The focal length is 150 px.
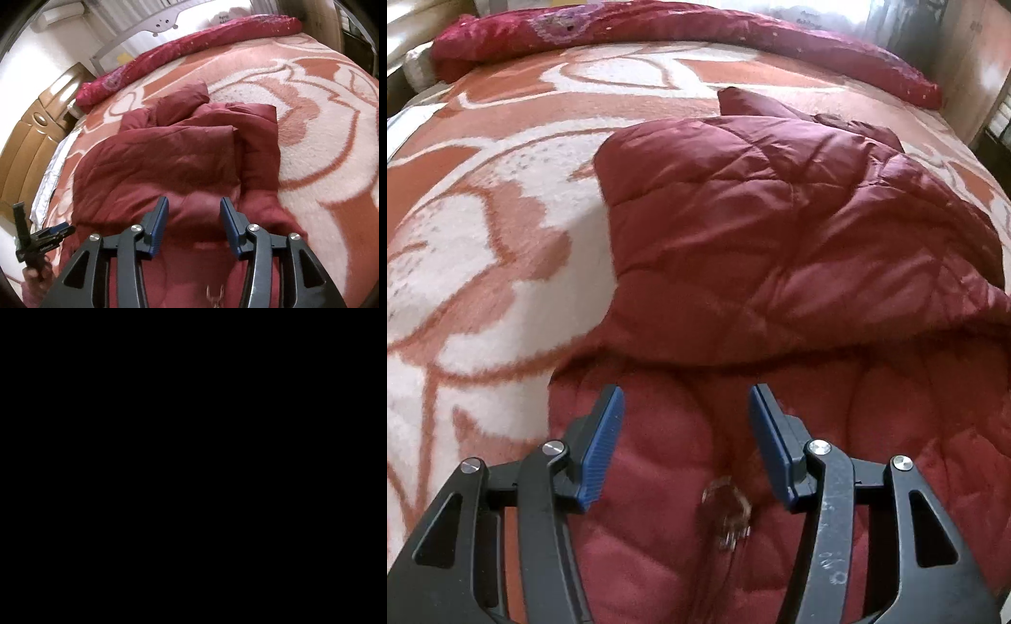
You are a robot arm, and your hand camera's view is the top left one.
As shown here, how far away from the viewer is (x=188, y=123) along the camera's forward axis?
189 mm

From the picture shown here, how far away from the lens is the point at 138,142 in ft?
0.59

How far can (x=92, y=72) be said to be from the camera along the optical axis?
47.58 inches

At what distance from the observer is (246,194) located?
14.4 cm

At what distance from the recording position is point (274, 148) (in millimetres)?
154

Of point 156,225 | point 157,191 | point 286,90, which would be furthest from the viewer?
point 286,90

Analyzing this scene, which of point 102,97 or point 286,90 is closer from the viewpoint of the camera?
point 286,90

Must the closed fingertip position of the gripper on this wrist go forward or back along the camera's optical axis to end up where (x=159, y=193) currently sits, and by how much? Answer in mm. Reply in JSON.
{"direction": "forward", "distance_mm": 23}

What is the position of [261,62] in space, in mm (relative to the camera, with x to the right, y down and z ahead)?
(225, -327, 352)

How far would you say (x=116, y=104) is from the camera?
671mm

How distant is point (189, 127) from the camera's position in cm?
16.9

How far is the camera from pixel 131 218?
0.15m

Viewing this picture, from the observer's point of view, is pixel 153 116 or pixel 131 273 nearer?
pixel 131 273

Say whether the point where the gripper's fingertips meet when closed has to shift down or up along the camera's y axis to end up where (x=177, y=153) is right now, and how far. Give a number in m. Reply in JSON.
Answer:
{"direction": "up", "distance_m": 0.047}

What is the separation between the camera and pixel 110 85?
816mm

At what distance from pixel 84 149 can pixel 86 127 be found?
0.988 feet

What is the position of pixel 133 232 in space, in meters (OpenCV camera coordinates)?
(-0.033, 0.039, 0.070)

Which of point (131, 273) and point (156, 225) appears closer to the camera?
point (131, 273)

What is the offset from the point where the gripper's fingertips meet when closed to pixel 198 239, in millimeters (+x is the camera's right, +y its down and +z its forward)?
(4, 40, 1)

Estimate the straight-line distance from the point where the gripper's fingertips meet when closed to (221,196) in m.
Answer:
0.03

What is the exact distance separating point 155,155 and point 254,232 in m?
0.14

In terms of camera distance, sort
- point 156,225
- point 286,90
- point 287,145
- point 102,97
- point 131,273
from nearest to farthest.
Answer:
1. point 131,273
2. point 156,225
3. point 287,145
4. point 286,90
5. point 102,97

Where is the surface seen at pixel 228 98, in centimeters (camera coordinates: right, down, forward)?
(8.3, -14.7, 30.8)

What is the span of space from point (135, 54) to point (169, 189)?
5.414 ft

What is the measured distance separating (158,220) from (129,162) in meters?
0.12

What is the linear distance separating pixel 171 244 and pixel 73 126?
4.747 ft

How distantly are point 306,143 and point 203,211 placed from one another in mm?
193
